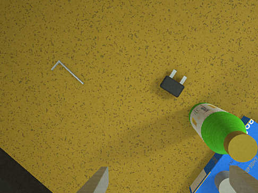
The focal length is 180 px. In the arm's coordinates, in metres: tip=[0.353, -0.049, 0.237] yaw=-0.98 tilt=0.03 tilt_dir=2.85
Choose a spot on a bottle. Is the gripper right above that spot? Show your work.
Bottle: pixel (223, 132)
Where the gripper would land: (160, 112)
Offset right in the picture ≈ 0.070 m
Offset up in the picture ≈ 0.000 m
Picture right, in the arm's axes = (cos(yaw), sin(yaw)) = (cos(-0.98), sin(-0.98)) = (0.557, -0.830)
Picture up, in the arm's axes = (-sin(yaw), cos(yaw)) = (0.830, 0.557)
Move = offset right × picture right + offset up × picture up = 0.070 × (0.557, -0.830) + 0.000 × (0.830, 0.557) = (0.039, -0.058) m
New position = tip + move = (0.353, -0.049) + (0.039, -0.058) = (0.392, -0.107) m
Length of the move = √(0.039² + (-0.058)²) = 0.070 m
Lined up (within 0.02 m)? 0.070 ≥ 0.02, so no
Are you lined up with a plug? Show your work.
Plug: pixel (173, 85)
Where the gripper would land: (160, 112)
Offset right in the picture ≈ 0.023 m
Offset up in the picture ≈ 0.053 m
Picture right, in the arm's axes = (cos(yaw), sin(yaw)) = (cos(-0.98), sin(-0.98)) = (0.557, -0.830)
Picture up, in the arm's axes = (-sin(yaw), cos(yaw)) = (0.830, 0.557)
Move = offset right × picture right + offset up × picture up = 0.023 × (0.557, -0.830) + 0.053 × (0.830, 0.557) = (0.057, 0.010) m
New position = tip + move = (0.353, -0.049) + (0.057, 0.010) = (0.410, -0.039) m
Length of the move = √(0.057² + 0.010²) = 0.058 m
Lined up (within 0.02 m)? 0.058 ≥ 0.02, so no
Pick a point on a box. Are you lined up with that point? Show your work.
Box: pixel (222, 162)
Where the gripper would land: (160, 112)
Offset right in the picture ≈ 0.110 m
Offset up in the picture ≈ -0.088 m
Picture right, in the arm's axes = (cos(yaw), sin(yaw)) = (cos(-0.98), sin(-0.98)) = (0.557, -0.830)
Picture up, in the arm's axes = (-sin(yaw), cos(yaw)) = (0.830, 0.557)
Move = offset right × picture right + offset up × picture up = 0.110 × (0.557, -0.830) + (-0.088) × (0.830, 0.557) = (-0.012, -0.140) m
New position = tip + move = (0.353, -0.049) + (-0.012, -0.140) = (0.341, -0.189) m
Length of the move = √((-0.012)² + (-0.140)²) = 0.141 m
Lined up (within 0.02 m)? 0.141 ≥ 0.02, so no
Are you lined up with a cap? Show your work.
Cap: pixel (225, 185)
Where the gripper would land: (160, 112)
Offset right in the picture ≈ 0.106 m
Offset up in the picture ≈ -0.117 m
Picture right, in the arm's axes = (cos(yaw), sin(yaw)) = (cos(-0.98), sin(-0.98)) = (0.557, -0.830)
Picture up, in the arm's axes = (-sin(yaw), cos(yaw)) = (0.830, 0.557)
Move = offset right × picture right + offset up × picture up = 0.106 × (0.557, -0.830) + (-0.117) × (0.830, 0.557) = (-0.038, -0.153) m
New position = tip + move = (0.353, -0.049) + (-0.038, -0.153) = (0.315, -0.202) m
Length of the move = √((-0.038)² + (-0.153)²) = 0.158 m
Lined up (within 0.02 m)? 0.158 ≥ 0.02, so no
